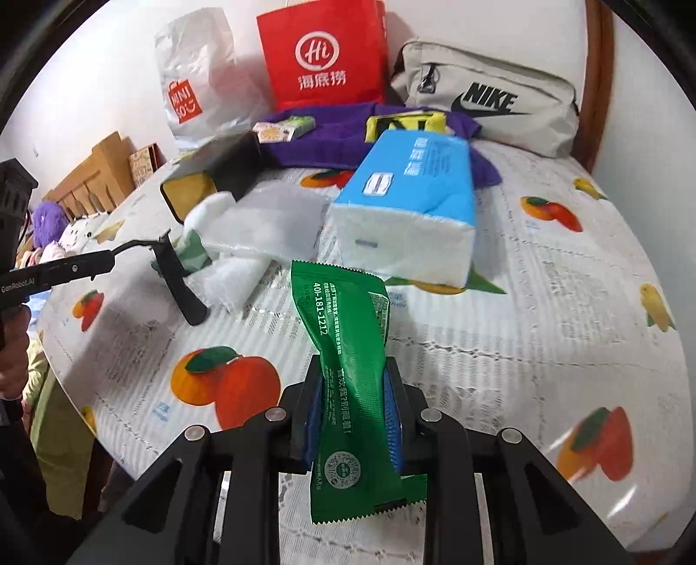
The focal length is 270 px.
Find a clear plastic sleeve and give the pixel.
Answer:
(274, 221)

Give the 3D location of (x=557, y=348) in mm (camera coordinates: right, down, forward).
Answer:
(134, 35, 137)

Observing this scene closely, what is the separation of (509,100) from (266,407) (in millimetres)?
521

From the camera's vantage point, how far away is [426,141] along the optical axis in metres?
0.203

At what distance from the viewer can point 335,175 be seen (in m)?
0.289

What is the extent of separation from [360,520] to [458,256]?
156 millimetres

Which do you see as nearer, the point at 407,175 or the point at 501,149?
the point at 407,175

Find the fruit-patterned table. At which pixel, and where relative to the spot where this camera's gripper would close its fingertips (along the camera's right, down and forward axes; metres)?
[544,331], offset (0.128, -0.012, 0.017)

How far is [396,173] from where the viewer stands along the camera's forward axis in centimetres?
16.5

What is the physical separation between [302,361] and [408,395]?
77 millimetres

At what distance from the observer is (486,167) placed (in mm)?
252

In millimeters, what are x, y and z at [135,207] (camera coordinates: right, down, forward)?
(-384, -156, 339)

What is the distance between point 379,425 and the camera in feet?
0.321

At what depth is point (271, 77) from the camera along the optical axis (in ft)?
1.283

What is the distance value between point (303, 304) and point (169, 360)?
12.1 centimetres

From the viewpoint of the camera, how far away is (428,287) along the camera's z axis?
0.582 ft

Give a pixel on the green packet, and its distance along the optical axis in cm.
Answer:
[353,383], 10.6 cm

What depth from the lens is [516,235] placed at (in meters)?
0.206

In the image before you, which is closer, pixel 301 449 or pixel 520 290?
pixel 301 449

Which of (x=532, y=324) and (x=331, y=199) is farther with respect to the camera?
(x=331, y=199)

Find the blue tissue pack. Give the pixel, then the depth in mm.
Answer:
(409,204), 146 mm
